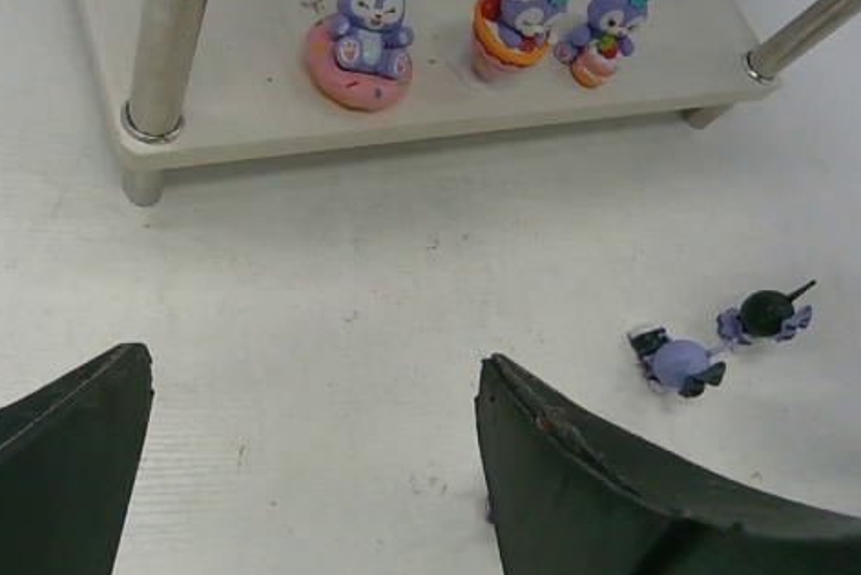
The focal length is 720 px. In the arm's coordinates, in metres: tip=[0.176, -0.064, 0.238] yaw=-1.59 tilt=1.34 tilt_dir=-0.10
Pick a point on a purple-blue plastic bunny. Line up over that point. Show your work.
Purple-blue plastic bunny: pixel (369, 30)
Going straight down, the gripper lands at: (174, 509)
Gap right in the picture ≈ 0.064 m
Gap up in the picture ≈ 0.236 m
Picture right, in the arm's axes = (cos(yaw), sin(yaw)) = (cos(-1.59), sin(-1.59)) = (-0.019, -1.000)
Picture up, in the arm's axes = (-sin(yaw), cos(yaw)) = (1.000, -0.019)
Move = gap right × picture right + gap up × picture up = 0.064 × (-0.019, -1.000) + 0.236 × (1.000, -0.019) = (0.235, -0.068) m
Goal = tip + move = (0.176, -0.064) + (0.235, -0.068) = (0.411, -0.132) m
Length of the move = √(0.235² + (-0.068)²) = 0.245 m
Lined up to begin with (within 0.02 m)? 0.245 ≥ 0.02, so no
